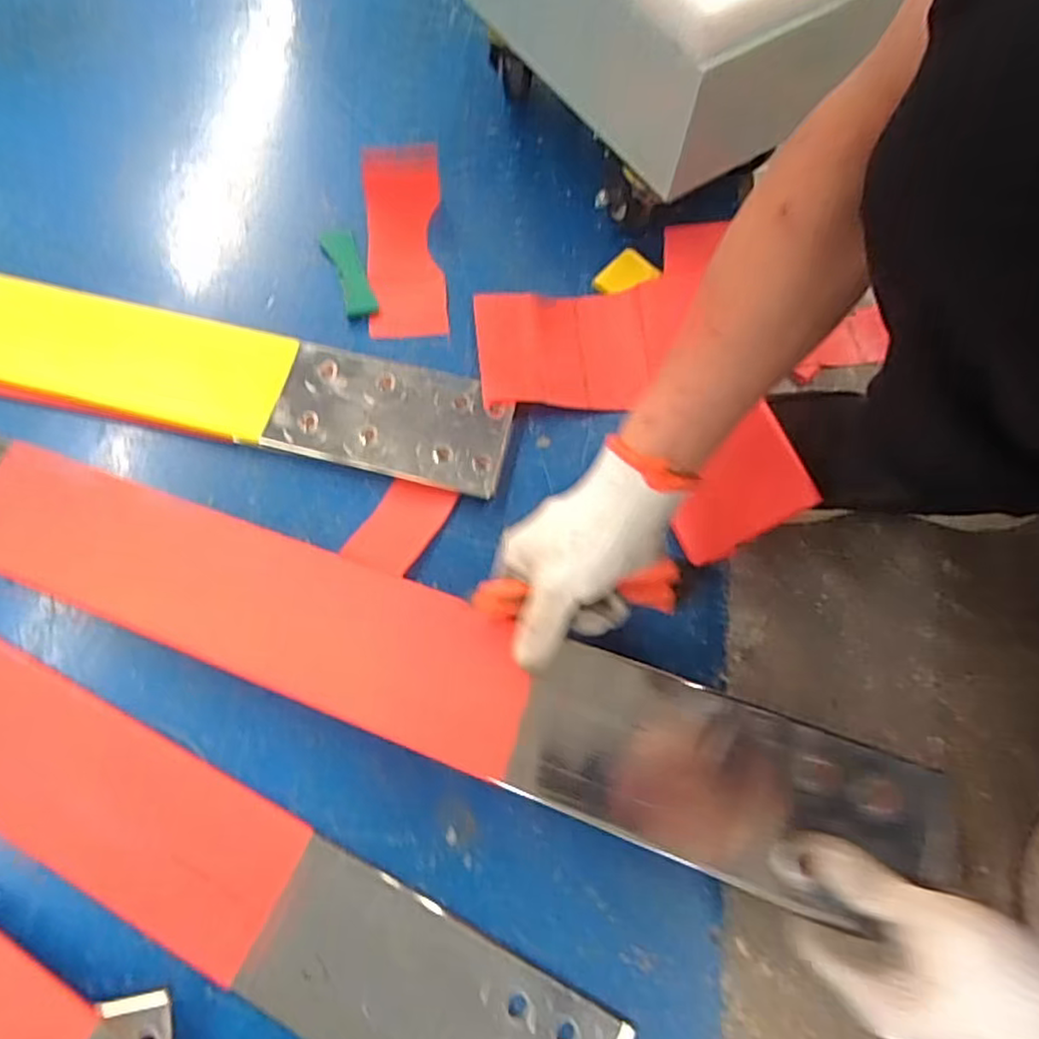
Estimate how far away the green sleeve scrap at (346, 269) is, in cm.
60.4
